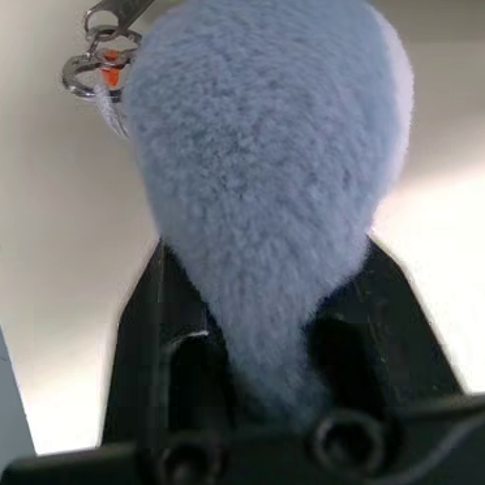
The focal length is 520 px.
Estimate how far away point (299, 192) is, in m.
0.060
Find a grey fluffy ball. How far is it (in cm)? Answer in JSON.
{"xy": [266, 124], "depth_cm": 6.1}
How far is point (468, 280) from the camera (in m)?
0.151
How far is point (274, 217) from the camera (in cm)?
6.0
